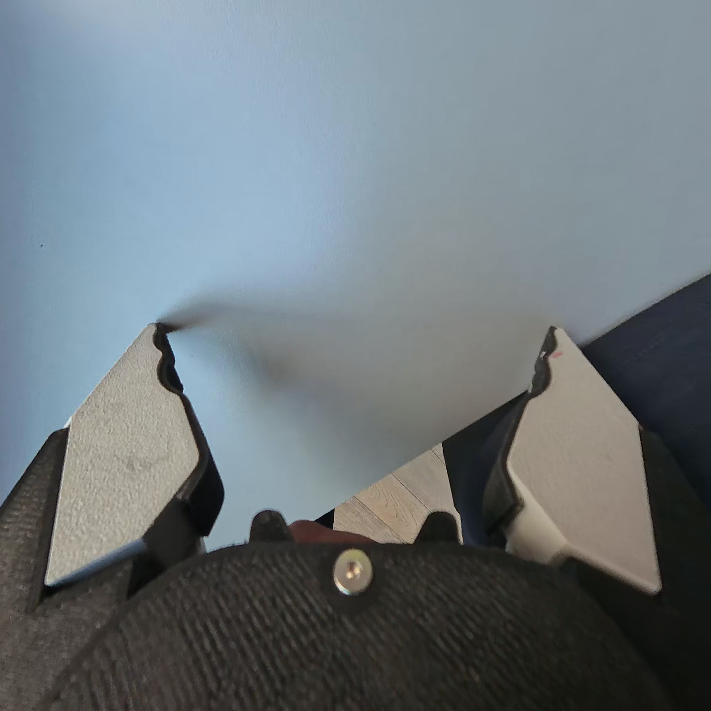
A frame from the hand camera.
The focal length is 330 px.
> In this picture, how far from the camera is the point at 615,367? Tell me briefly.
The estimated depth of the point at 615,367 from the camera is 13 centimetres.
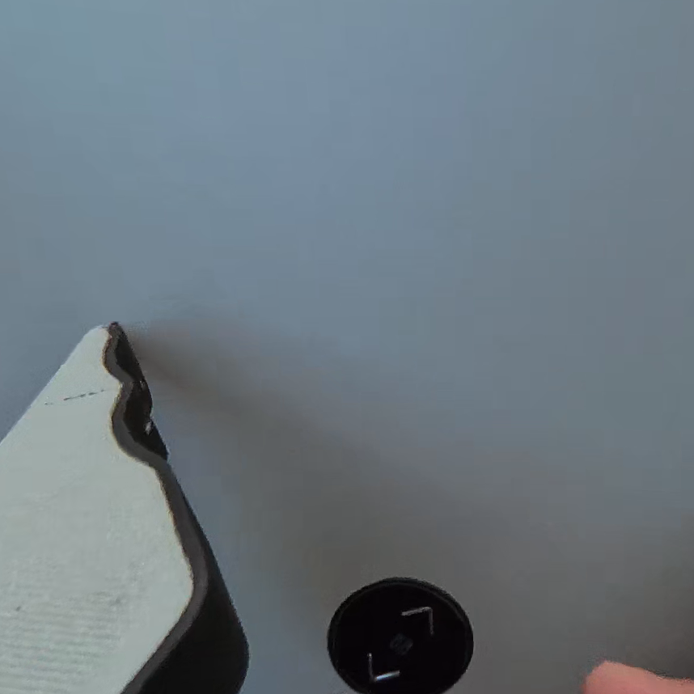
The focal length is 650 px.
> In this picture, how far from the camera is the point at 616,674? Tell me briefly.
The estimated depth of the point at 616,674 from the camera is 11 centimetres.
